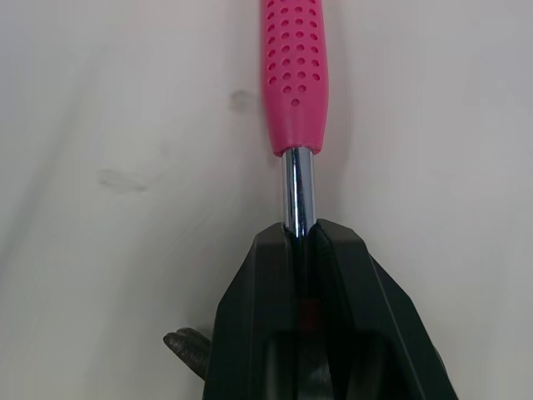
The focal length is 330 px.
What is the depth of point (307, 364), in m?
0.075
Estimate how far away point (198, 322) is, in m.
0.106
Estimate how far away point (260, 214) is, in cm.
11.8
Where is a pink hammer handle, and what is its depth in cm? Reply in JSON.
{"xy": [293, 41], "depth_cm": 10.4}
